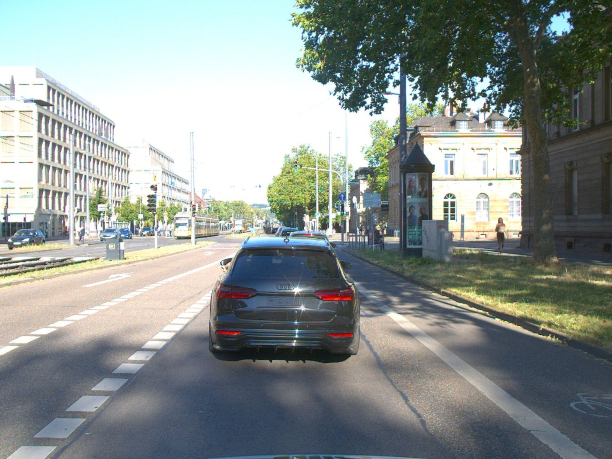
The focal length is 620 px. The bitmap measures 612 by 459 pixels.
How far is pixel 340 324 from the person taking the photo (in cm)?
686

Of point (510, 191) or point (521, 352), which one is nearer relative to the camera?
point (521, 352)

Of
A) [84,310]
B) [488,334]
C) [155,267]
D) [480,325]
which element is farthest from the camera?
[155,267]

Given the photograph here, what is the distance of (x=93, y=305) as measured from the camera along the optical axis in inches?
471

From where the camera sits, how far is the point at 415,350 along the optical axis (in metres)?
8.18

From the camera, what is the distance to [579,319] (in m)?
9.66

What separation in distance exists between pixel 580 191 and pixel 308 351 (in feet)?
83.8

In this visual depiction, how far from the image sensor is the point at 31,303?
1208 cm

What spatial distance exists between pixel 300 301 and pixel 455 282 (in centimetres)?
1062

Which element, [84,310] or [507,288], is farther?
[507,288]

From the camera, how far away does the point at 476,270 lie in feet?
64.2

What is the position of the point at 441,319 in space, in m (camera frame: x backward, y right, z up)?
(-10.97, 2.39, -1.52)

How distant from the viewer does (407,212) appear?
29.8m

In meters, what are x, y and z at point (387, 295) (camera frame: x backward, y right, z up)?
(-15.26, 2.00, -1.54)

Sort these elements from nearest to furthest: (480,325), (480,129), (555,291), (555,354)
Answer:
(555,354) < (480,325) < (555,291) < (480,129)

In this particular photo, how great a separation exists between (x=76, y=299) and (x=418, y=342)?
7.83 metres

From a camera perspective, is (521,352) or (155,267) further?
(155,267)

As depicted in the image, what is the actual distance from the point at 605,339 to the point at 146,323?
673 centimetres

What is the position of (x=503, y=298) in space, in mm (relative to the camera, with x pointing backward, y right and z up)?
(-12852, 4072, -1351)

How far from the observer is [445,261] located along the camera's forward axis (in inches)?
953

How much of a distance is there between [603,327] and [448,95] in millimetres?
18126

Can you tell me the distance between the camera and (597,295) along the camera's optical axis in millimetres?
12512

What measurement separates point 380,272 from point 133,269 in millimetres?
9038
